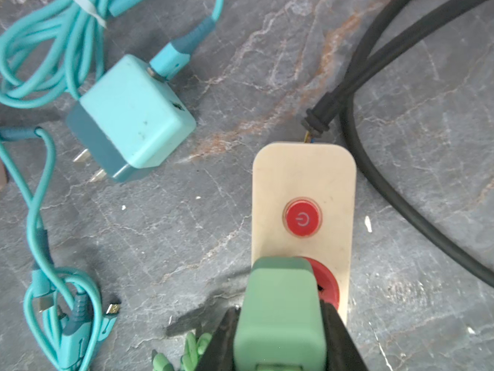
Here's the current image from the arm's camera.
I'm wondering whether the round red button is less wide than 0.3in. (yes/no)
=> No
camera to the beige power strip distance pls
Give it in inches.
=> 4in
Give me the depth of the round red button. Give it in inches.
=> 4in
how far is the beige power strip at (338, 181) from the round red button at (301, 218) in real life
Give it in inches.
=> 1in
